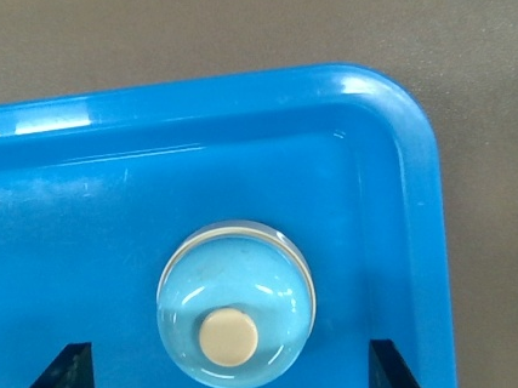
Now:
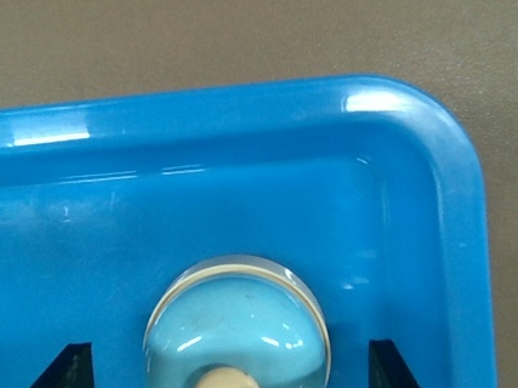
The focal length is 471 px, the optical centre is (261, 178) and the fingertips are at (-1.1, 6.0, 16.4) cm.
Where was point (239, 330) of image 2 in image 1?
[237, 280]
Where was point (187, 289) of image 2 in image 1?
[193, 248]
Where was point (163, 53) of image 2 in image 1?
[164, 47]
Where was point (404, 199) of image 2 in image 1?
[375, 169]
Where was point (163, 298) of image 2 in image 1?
[172, 257]
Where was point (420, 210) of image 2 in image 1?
[387, 177]
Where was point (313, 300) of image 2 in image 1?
[300, 256]
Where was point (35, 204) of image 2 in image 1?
[58, 181]
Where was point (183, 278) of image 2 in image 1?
[190, 239]
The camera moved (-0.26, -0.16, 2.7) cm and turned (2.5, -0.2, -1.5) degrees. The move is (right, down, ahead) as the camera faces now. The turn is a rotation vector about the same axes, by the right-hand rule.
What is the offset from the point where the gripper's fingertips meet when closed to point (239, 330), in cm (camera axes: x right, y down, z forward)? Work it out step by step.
In image 1: (237, 280)
Lens distortion: small
Corrected for the turn = (237, 280) rotated by (-2.5, 0.2, 1.5) degrees = (235, 301)
Shift in y = 301 - 330 = -29 px
Pixels from centre = 301 - 178 = 123 px
Depth = (focal length * move down - pixels from centre * move ahead) / shift = (471 * (-0.16) - 123 * 2.7) / (-29) = (-75.36 - 332.1) / (-29) = -407.46 / (-29) = 14.1 cm
Right of the camera = (x - centre x) * depth / focal length = (239 - 261) * 14.1 / 471 = -0.7 cm
Down from the camera = (y - centre y) * depth / focal length = (330 - 178) * 14.1 / 471 = 4.6 cm
From the fingertips = (right, down, depth) - fingertips = (-0.7, 4.6, 14.1) - (-1.1, 6.0, 16.4) = (0.4, -1.4, -2.3) cm
Between the fingers? maybe
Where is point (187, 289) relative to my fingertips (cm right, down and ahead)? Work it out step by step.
In image 1: (193, 248)
Lens distortion: small
Corrected for the turn = (193, 248) rotated by (-2.5, 0.2, 1.5) degrees = (192, 267)
Shift in y = 267 - 289 = -22 px
Pixels from centre = 267 - 178 = 89 px
Depth = (focal length * move down - pixels from centre * move ahead) / shift = (471 * (-0.16) - 89 * 2.7) / (-22) = (-75.36 - 240.3) / (-22) = -315.66 / (-22) = 14.3 cm
Right of the camera = (x - centre x) * depth / focal length = (187 - 261) * 14.3 / 471 = -2.2 cm
Down from the camera = (y - centre y) * depth / focal length = (289 - 178) * 14.3 / 471 = 3.4 cm
From the fingertips = (right, down, depth) - fingertips = (-2.2, 3.4, 14.3) - (-1.1, 6.0, 16.4) = (-1.1, -2.6, -2.1) cm
Between the fingers? no
